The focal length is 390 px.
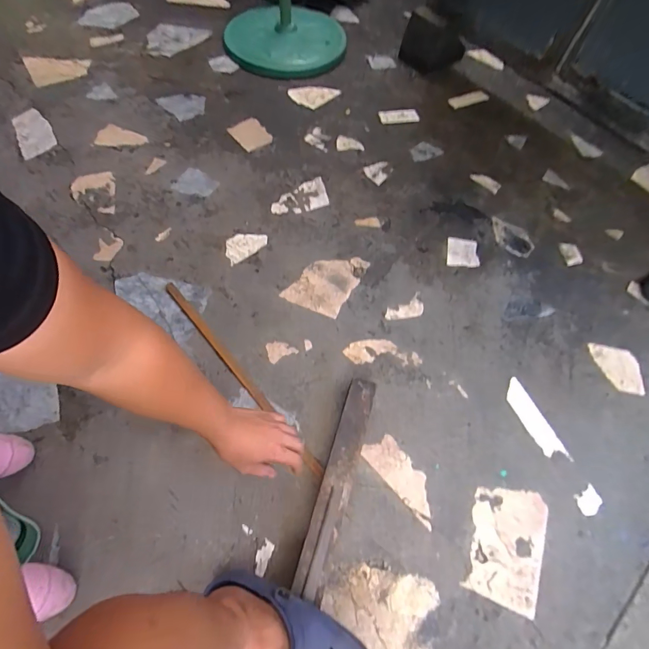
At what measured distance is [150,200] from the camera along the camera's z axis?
97.2 centimetres

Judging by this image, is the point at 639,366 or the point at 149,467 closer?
the point at 149,467

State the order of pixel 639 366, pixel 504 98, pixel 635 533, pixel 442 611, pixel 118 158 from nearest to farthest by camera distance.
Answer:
pixel 442 611, pixel 635 533, pixel 639 366, pixel 118 158, pixel 504 98

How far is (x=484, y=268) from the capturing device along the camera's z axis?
93.8 cm

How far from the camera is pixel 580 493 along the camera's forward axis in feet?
2.259

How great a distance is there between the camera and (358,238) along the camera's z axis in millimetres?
950

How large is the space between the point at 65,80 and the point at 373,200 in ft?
3.418

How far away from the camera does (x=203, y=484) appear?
2.184ft

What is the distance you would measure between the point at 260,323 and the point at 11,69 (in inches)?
49.24

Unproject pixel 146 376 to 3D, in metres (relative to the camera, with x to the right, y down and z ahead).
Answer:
(-0.176, 0.051, 0.385)

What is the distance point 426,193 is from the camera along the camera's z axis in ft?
3.444

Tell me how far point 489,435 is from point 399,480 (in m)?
0.195

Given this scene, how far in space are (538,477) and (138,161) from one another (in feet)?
3.882

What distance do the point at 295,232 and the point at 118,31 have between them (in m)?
1.085

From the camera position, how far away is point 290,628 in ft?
1.597

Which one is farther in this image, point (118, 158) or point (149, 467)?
point (118, 158)

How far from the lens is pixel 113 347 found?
34.3 cm

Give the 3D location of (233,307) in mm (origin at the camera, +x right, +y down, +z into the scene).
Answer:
(-196, -36, 840)

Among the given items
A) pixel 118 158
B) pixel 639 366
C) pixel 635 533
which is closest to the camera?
pixel 635 533

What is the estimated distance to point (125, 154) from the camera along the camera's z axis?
41.19 inches

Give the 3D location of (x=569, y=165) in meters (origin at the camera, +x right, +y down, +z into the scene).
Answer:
(0.715, -0.464, 1.133)

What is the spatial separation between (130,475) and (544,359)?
2.746ft

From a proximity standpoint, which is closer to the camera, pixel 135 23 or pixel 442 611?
pixel 442 611
